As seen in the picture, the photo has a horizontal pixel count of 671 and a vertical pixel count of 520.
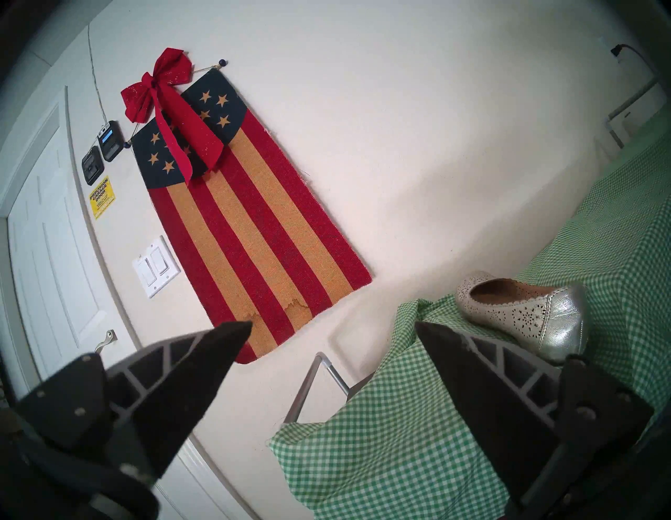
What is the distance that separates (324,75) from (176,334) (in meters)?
0.72

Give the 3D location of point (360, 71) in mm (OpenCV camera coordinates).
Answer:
(62, -449, 568)

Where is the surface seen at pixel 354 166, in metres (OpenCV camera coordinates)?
(0.044, -0.199, 0.546)

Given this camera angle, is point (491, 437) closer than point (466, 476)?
Yes

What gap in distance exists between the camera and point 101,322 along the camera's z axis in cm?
61.9

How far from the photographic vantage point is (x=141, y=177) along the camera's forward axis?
62.4 cm

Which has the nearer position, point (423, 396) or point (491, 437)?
point (491, 437)

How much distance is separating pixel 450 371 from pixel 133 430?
0.10m

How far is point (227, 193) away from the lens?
571 mm

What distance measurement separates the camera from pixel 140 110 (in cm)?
63.1

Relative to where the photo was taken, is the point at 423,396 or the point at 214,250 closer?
the point at 423,396

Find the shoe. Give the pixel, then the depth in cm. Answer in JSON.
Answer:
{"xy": [522, 313], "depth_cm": 22.1}

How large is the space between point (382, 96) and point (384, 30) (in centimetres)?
21.8

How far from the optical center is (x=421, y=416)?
0.664ft

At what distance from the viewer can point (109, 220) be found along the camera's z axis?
630mm

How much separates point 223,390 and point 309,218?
0.43m

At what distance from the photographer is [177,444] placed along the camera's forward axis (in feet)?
0.22

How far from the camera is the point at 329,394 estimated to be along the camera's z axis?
0.51m

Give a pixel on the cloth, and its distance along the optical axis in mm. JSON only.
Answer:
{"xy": [400, 435], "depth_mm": 199}

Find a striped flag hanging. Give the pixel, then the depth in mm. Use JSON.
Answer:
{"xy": [254, 232], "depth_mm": 556}
